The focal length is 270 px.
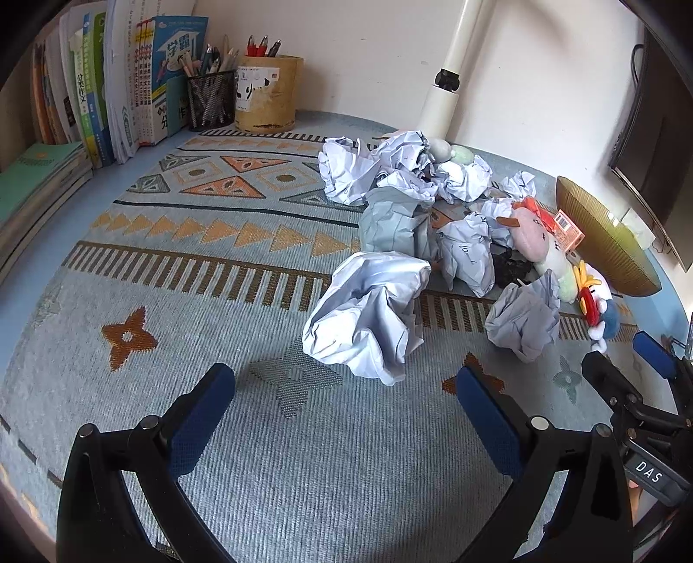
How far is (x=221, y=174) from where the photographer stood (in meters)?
0.233

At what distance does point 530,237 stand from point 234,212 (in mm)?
237

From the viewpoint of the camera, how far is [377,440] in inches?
4.27

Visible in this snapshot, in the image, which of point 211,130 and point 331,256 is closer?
point 331,256

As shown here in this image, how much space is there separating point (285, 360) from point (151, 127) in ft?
1.261

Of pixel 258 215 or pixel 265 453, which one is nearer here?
pixel 265 453

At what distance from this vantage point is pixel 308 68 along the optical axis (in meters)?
0.321

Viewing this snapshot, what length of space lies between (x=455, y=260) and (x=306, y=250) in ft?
0.325

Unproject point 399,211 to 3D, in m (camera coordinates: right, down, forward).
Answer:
(0.029, -0.041, 0.132)

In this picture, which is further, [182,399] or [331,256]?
[331,256]

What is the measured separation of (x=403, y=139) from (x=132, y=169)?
0.318 metres

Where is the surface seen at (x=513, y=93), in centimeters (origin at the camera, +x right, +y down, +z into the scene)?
(30.2, -34.8, 30.1)

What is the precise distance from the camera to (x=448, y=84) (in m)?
0.272

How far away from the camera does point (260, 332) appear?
0.440ft

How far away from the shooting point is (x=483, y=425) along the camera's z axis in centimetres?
7.8

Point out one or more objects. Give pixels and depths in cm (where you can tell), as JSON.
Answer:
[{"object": "black mesh pen cup", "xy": [211, 104]}, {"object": "tan pen pot", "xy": [267, 95], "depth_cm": 27.8}, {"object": "bench", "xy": [260, 462], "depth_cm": 9.3}, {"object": "cream lamp post", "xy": [442, 100], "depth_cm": 28.7}]

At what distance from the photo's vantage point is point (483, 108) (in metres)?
0.341

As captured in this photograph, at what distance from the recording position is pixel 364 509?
0.281 feet
